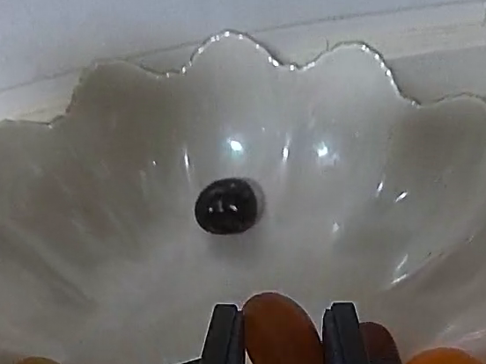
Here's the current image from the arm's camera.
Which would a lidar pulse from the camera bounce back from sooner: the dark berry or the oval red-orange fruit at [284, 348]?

the oval red-orange fruit

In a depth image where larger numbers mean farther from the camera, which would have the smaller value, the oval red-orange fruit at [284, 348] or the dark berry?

the oval red-orange fruit

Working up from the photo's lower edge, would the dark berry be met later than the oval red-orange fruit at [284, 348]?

yes

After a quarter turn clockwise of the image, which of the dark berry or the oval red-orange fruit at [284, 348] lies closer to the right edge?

the dark berry

